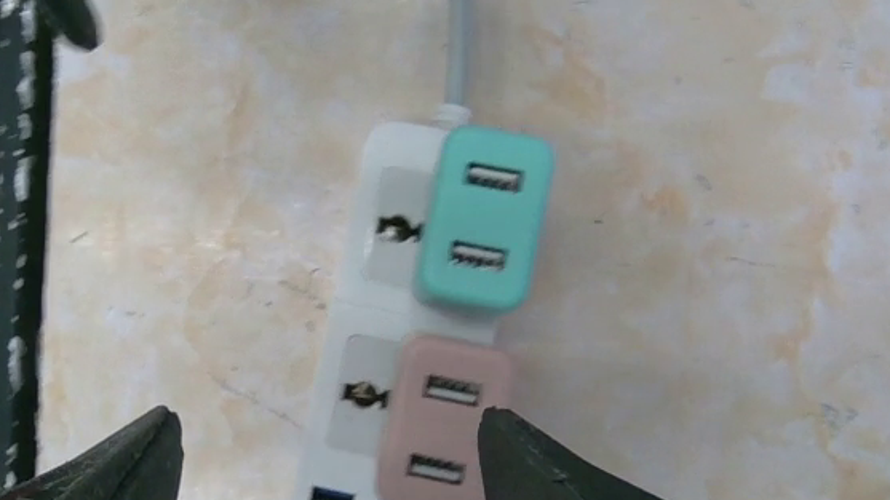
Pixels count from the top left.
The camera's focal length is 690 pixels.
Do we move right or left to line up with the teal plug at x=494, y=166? right
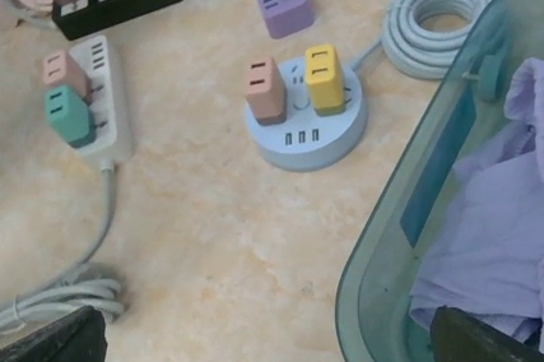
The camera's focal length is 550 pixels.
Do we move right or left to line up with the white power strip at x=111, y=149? left
